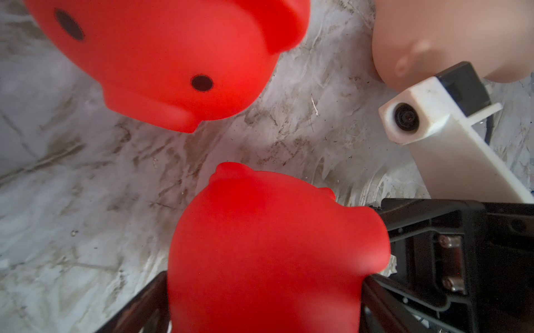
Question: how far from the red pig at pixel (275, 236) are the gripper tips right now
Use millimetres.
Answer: 34 millimetres

